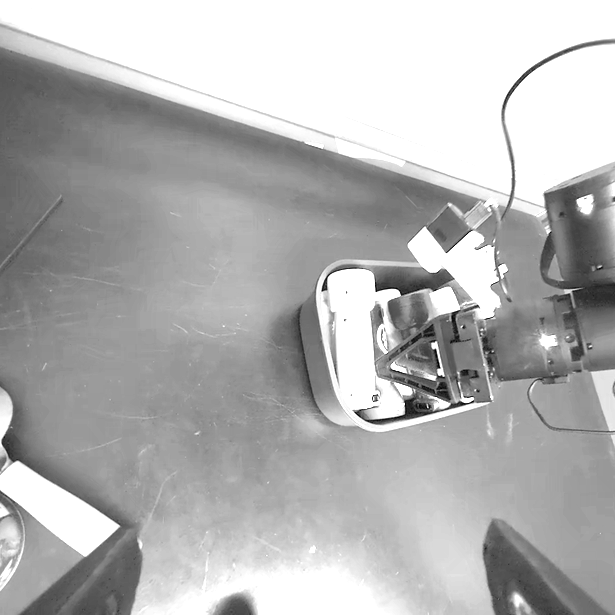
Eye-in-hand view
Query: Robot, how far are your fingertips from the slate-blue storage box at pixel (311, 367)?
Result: 258 mm
